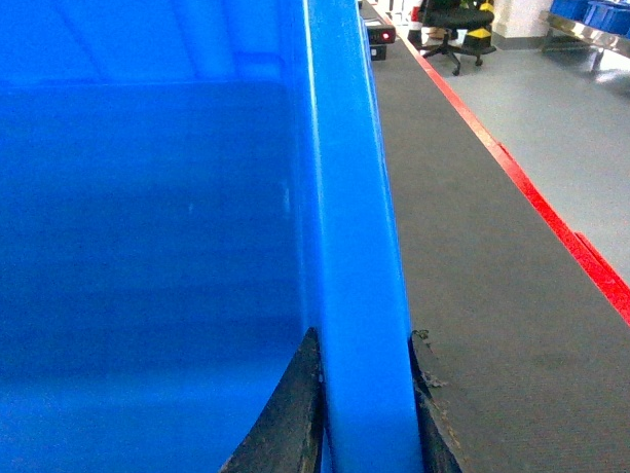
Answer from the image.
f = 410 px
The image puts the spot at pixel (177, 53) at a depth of 257mm.
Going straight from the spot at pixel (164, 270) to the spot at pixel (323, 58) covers 177mm.
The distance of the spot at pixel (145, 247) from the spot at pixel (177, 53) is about 122mm.
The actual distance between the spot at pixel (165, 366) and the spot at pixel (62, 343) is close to 64mm.
